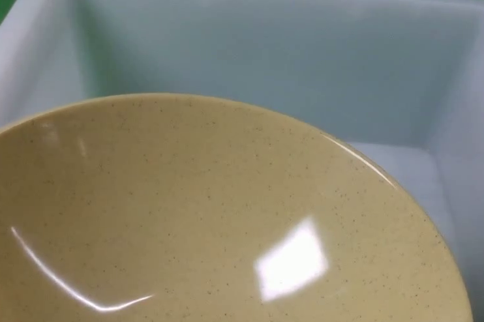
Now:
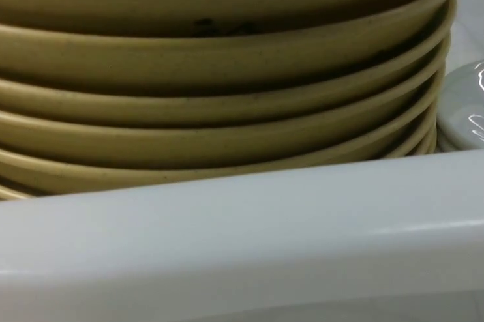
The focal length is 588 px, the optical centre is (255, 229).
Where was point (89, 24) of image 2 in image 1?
out of view
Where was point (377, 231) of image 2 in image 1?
out of view
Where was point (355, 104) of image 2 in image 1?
out of view
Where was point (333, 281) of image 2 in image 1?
out of view
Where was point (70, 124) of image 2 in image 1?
out of view
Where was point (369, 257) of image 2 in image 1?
out of view
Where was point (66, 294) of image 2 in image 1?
out of view
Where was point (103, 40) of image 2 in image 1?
out of view
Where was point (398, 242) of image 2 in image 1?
out of view
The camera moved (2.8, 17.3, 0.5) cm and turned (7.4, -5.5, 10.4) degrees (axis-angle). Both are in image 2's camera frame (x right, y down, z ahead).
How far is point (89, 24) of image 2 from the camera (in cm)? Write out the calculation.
Match in image 1: out of view, so can't triangulate
Depth: about 14.3 cm
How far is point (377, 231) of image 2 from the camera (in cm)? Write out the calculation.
Match in image 1: out of view, so can't triangulate
Depth: about 11.9 cm
